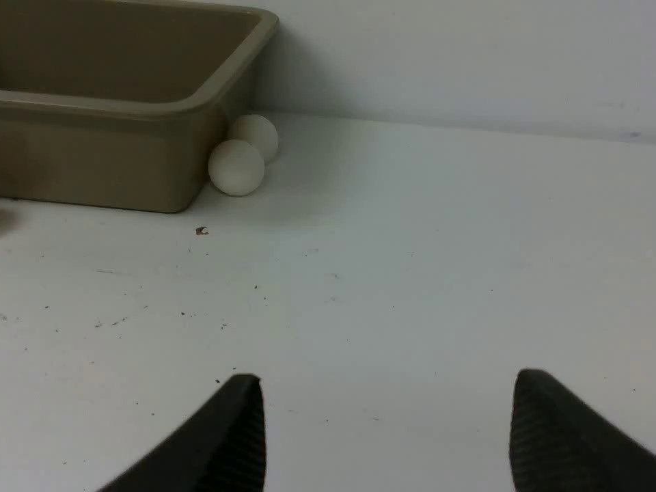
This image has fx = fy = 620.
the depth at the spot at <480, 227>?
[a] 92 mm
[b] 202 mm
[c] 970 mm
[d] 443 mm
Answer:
[d] 443 mm
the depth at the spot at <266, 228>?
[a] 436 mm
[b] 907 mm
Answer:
[a] 436 mm
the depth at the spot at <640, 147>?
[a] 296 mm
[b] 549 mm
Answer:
[b] 549 mm
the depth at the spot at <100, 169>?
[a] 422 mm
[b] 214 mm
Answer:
[a] 422 mm
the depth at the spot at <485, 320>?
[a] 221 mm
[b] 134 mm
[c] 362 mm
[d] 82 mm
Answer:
[c] 362 mm
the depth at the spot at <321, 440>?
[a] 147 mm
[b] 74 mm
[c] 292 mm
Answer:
[c] 292 mm
